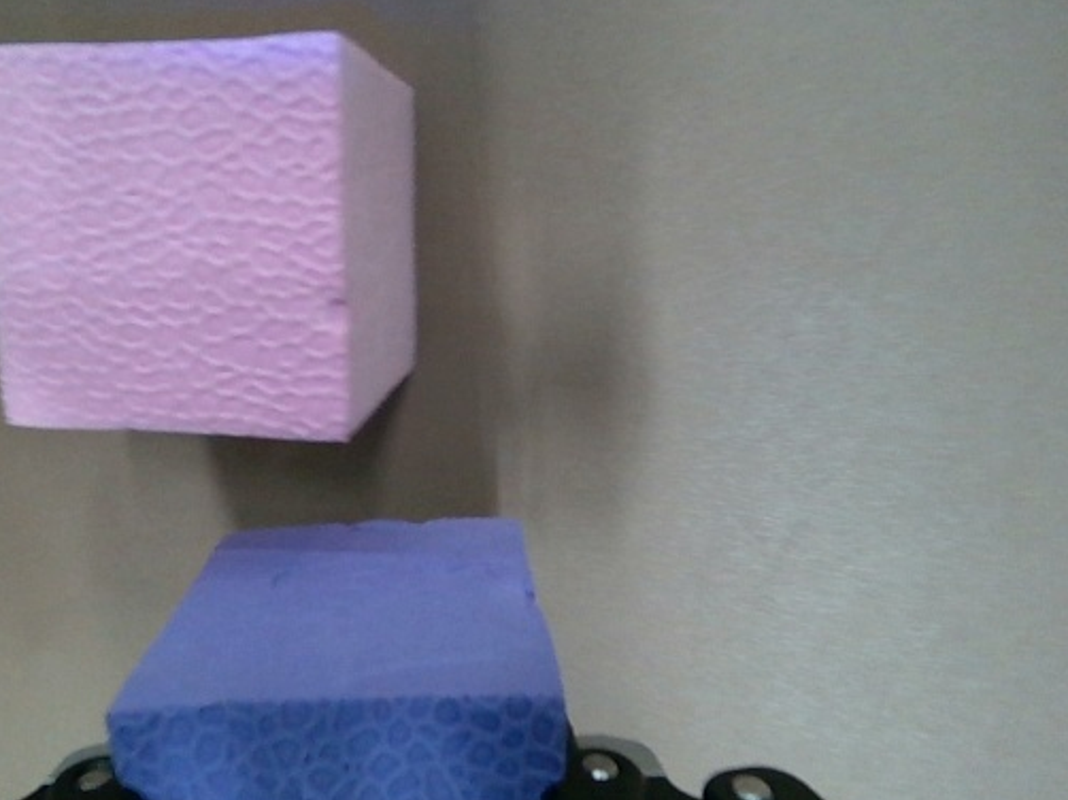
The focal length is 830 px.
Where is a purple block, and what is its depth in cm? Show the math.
Position in the image: (343, 718)
Edge pixels: (113, 706), (564, 706)
Apparent size = 564 − 113 = 451 px
Real size ≈ 5.9 cm
Depth = focal length × real size / apparent size = 830 × 5.9 / 451 = 10.9 cm
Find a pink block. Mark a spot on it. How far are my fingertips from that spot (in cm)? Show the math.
Where the fingertips would meet: pixel (372, 686), depth ≈ 16.4 cm
Pink block: pixel (196, 203), depth ≈ 12.4 cm
Ahead = object depth − fingertip depth = 12.4 − 16.4 = -4.0 cm
Right of the fingertips ≈ -2.4 cm
Down from the fingertips ≈ -8.7 cm
Distance = √(ahead² + right² + down²) = √((-4.0)² + (-2.4)² + (-8.7)²) = 9.9 cm
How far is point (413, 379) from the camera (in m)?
0.188
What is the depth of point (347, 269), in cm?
12.5
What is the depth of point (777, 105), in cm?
16.1
